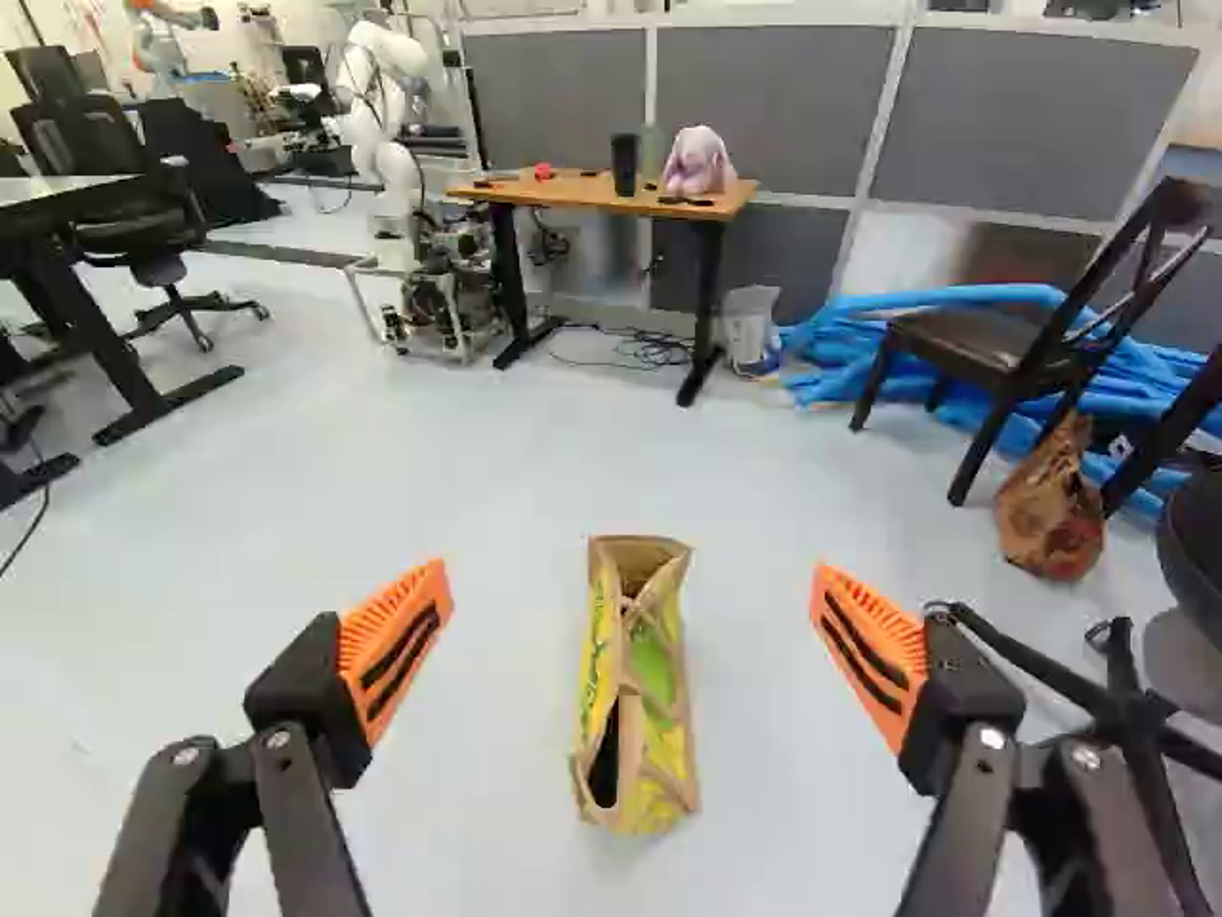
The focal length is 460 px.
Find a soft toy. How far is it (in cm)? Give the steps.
Position in the image: (697, 163)
Edge pixels: (664, 164), (726, 156)
Size in the image = √((726 - 664)² + (164 - 156)²) = 63 px
True size ≈ 20.0 cm
Depth = focal length × true size / size in the image = 460 × 20.0 / 63 = 146.0 cm
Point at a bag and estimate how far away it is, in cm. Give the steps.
Position in the image: (1045, 507)
Edge pixels: (1038, 445), (1058, 579)
Size in the image = √((1058 - 1038)² + (579 - 445)²) = 135 px
True size ≈ 36.6 cm
Depth = focal length × true size / size in the image = 460 × 36.6 / 135 = 124.7 cm
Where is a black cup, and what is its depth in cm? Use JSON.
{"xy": [625, 144], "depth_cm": 138.4}
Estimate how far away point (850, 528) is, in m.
1.308
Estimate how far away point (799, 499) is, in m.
1.395
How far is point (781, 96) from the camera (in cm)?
156.0
